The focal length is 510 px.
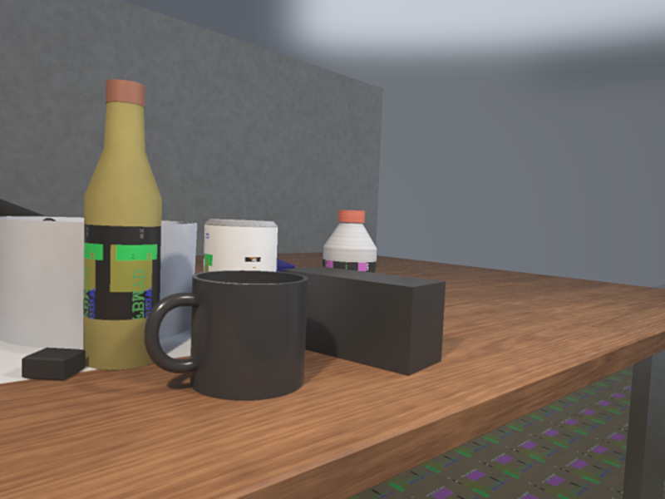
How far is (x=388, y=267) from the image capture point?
1.35 meters

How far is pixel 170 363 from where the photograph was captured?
0.35 meters

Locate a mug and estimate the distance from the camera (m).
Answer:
[238,333], 0.347 m

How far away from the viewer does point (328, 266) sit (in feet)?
1.82

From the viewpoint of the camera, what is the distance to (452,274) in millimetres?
1244

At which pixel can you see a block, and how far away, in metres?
[53,363], 0.372 metres

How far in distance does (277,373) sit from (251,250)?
0.404 ft

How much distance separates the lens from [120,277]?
0.40m

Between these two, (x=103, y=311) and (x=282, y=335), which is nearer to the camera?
(x=282, y=335)

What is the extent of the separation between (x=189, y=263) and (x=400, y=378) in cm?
26.0

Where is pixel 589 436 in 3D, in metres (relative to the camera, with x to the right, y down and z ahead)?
(1.177, 0.854, 2.311)

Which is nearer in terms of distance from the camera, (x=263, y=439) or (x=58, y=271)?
(x=263, y=439)

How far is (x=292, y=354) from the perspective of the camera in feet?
1.20

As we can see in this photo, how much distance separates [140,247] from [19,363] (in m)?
0.14

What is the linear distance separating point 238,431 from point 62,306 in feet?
0.81

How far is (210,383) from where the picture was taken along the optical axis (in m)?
0.35

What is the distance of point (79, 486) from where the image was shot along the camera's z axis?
235mm

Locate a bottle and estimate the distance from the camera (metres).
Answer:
(120, 238), 0.398 metres

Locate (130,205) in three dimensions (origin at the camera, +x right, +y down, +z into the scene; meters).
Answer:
(-0.160, -0.034, 0.399)
